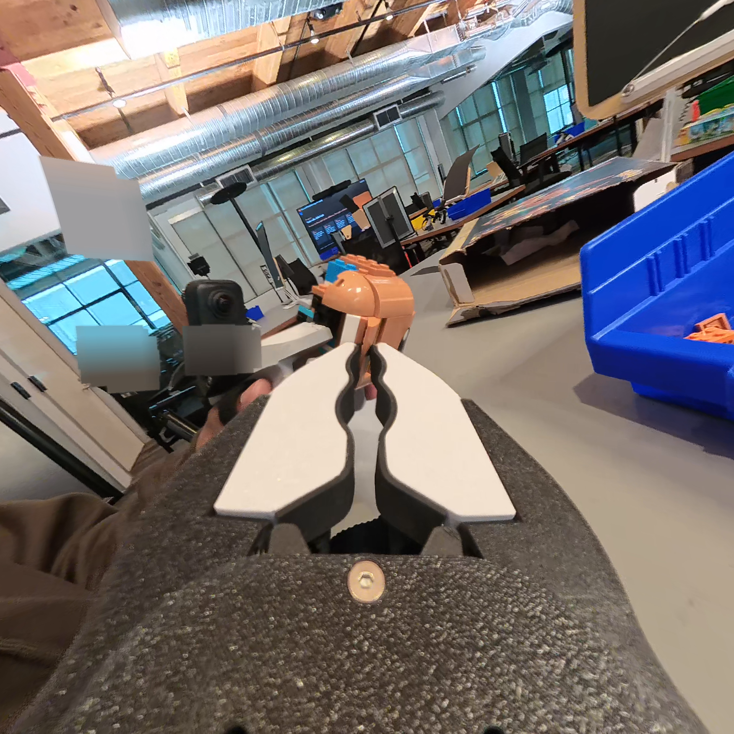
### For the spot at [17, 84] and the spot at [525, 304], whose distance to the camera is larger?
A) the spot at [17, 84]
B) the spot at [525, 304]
A

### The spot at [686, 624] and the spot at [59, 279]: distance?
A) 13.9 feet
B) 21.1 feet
B

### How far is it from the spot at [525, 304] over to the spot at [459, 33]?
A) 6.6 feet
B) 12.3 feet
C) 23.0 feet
C

